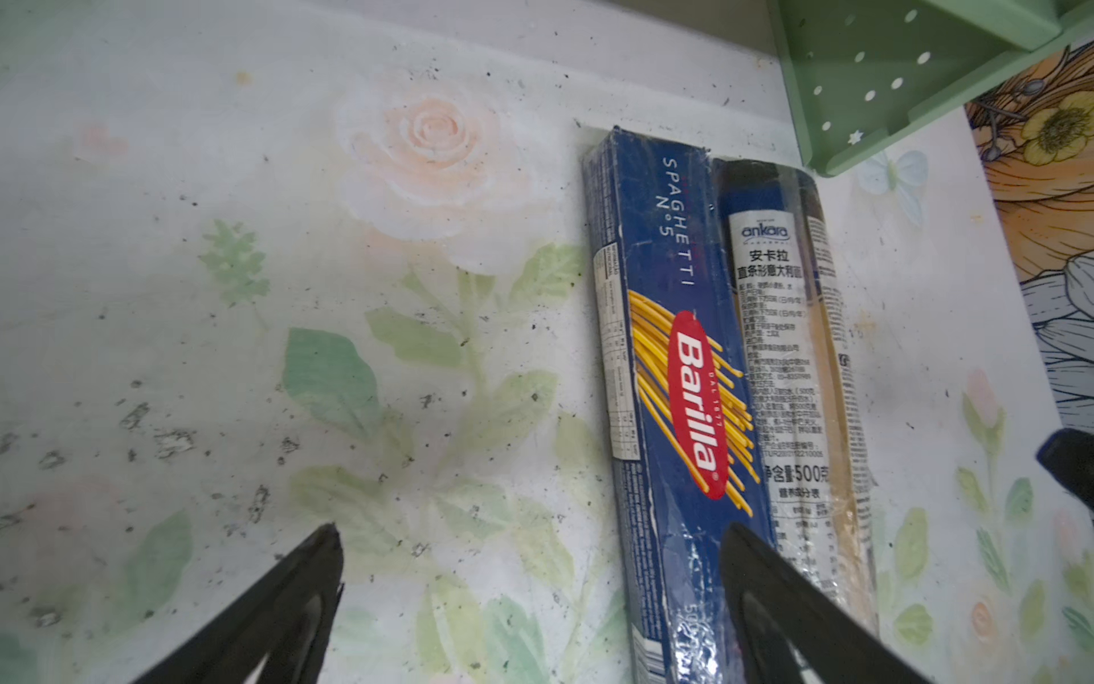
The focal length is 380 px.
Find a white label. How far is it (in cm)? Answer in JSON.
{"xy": [605, 262], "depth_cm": 19.5}
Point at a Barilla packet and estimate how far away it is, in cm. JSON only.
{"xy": [685, 450], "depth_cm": 17.7}
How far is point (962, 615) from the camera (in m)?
0.243
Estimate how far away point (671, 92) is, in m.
0.252
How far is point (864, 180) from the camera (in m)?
0.299
